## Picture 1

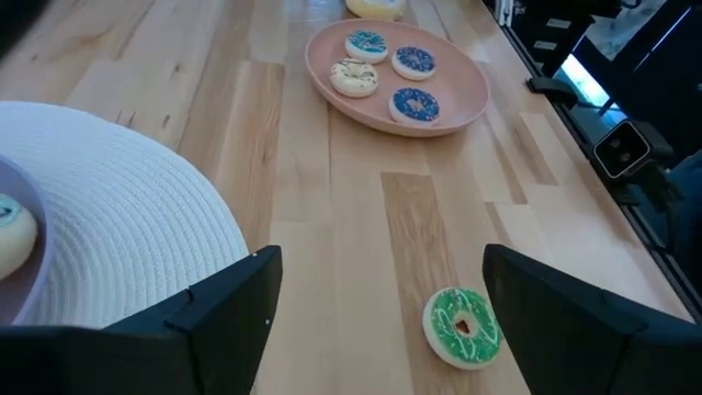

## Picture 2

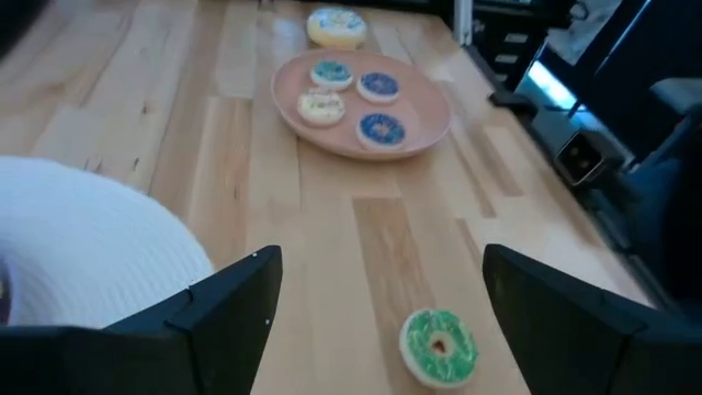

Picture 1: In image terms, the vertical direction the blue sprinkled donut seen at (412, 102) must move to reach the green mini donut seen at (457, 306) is down.
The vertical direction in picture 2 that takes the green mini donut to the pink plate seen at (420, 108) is up.
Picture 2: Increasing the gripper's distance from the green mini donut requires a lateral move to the left.
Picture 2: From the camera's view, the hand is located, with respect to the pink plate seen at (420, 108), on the left.
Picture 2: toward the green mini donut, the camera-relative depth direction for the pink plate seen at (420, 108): closer
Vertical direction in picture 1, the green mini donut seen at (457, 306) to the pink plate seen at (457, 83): up.
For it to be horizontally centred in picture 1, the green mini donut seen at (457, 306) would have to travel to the left.
